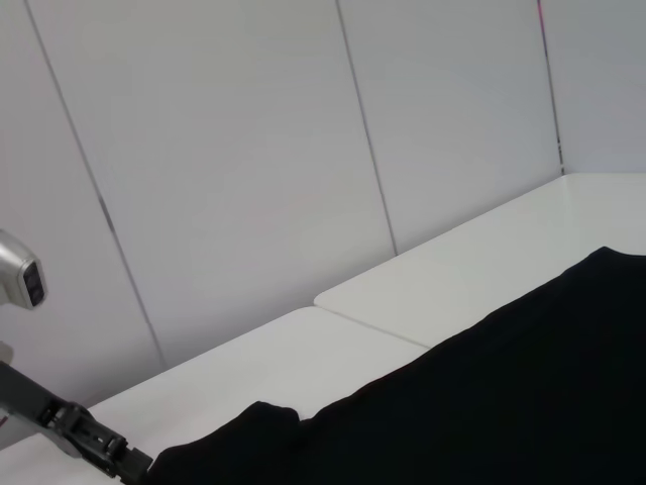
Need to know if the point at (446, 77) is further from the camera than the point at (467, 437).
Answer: Yes.
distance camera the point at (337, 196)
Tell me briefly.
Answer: The camera is 35.3 inches from the point at (337, 196).
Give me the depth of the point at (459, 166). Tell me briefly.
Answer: Close to 39.2 inches.
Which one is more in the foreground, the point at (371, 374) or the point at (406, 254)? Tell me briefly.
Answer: The point at (371, 374) sits closer.
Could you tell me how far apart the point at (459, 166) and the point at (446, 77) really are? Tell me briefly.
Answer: 5.6 inches or so.
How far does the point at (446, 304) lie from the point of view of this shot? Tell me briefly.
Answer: The depth is 28.7 inches.
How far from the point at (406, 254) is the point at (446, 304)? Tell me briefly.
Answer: Around 8.6 inches, point to point.
